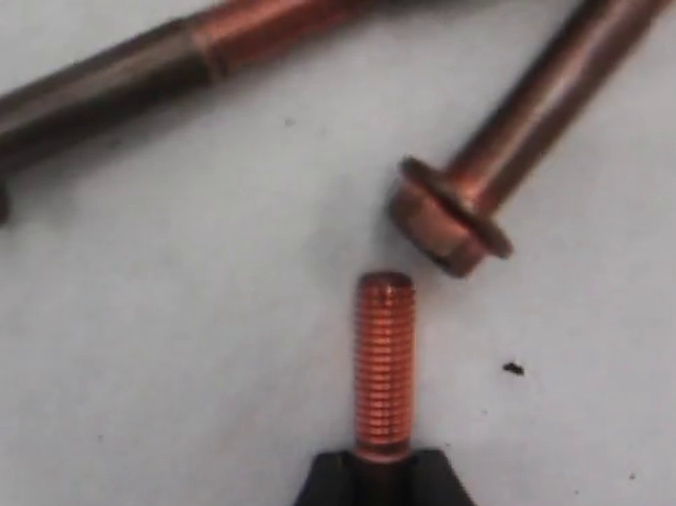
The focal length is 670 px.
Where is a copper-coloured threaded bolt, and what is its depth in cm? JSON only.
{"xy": [386, 293], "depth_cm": 9.9}
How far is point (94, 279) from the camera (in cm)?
10.0
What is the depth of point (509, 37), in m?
0.093
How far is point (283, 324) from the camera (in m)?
0.105
